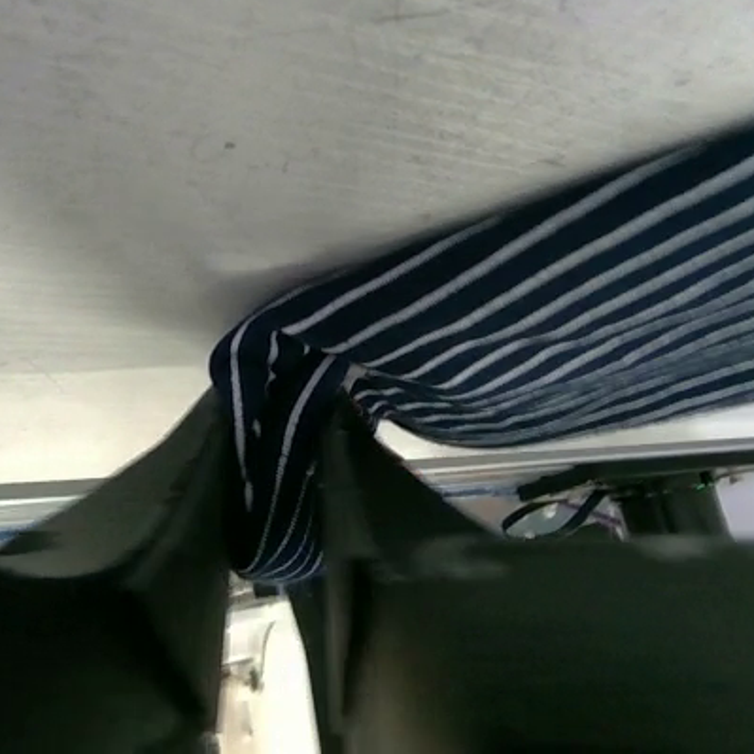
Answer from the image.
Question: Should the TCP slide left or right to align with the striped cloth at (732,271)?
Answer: right

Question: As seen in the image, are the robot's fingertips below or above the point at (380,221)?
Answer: below

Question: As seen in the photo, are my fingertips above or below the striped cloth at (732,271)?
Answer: below

